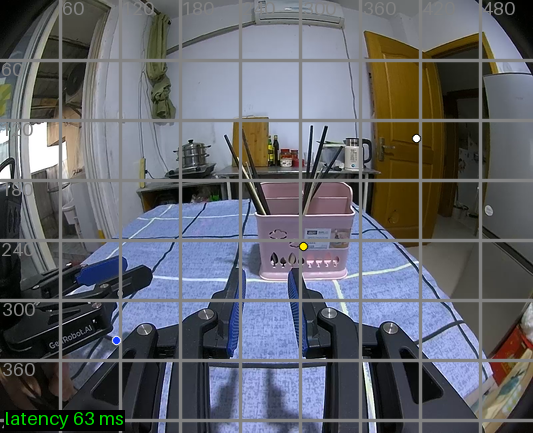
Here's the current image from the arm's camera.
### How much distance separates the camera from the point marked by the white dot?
1.25 m

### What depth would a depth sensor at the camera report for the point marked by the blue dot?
0.19 m

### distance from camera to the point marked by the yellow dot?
0.30 m

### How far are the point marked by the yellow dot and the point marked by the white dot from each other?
1.71 m

